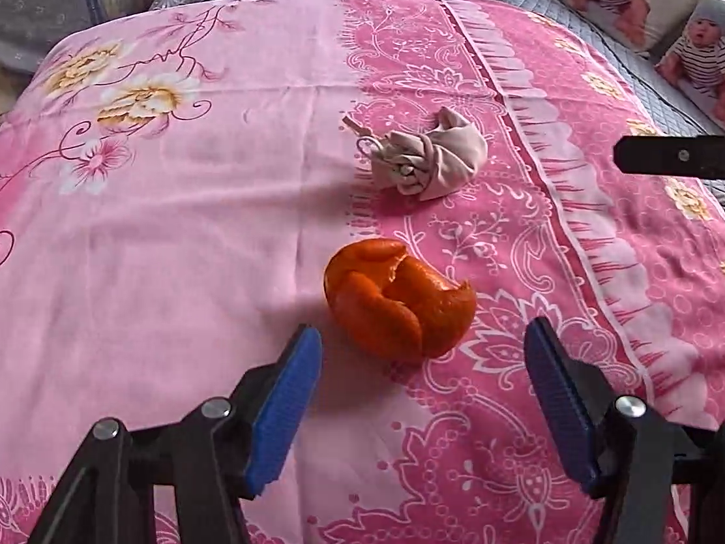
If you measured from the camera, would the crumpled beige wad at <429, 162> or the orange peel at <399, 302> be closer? orange peel
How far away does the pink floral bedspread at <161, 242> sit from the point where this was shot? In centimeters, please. 19.1
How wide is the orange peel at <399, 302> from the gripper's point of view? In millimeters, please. 67
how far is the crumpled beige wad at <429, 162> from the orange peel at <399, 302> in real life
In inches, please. 4.1
